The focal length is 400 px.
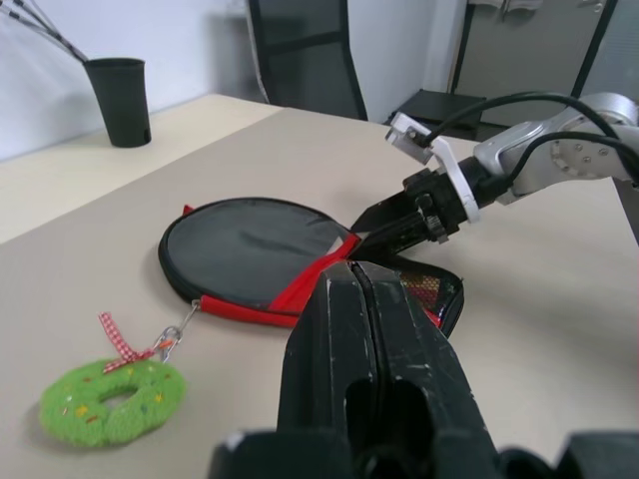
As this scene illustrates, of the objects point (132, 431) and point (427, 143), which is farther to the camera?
point (427, 143)

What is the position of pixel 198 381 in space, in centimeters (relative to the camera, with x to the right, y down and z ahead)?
(-8.0, 9.3, 26.2)

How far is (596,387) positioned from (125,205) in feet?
1.58

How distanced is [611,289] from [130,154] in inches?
24.62

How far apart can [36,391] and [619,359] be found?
1.337ft

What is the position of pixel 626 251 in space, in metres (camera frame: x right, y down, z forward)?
(0.327, 0.009, 0.411)

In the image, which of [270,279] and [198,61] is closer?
[270,279]

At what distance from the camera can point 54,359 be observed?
0.889 ft

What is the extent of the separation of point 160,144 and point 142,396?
1.599 ft

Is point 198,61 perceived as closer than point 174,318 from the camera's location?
No

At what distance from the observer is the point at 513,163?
1.065 ft

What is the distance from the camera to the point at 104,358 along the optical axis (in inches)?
10.70

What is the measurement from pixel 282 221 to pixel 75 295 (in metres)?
0.20

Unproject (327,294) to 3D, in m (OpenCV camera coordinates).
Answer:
(0.002, 0.010, 0.073)

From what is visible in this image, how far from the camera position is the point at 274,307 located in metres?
0.31

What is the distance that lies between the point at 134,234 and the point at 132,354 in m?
0.17

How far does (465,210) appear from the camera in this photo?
0.32 meters

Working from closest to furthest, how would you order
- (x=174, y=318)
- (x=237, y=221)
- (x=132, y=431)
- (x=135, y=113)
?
(x=132, y=431), (x=174, y=318), (x=237, y=221), (x=135, y=113)

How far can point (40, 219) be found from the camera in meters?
0.43

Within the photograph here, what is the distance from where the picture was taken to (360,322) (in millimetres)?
67

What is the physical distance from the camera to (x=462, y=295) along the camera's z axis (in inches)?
13.16

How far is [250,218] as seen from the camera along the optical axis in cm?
42.3

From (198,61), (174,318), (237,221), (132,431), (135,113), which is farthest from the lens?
(198,61)
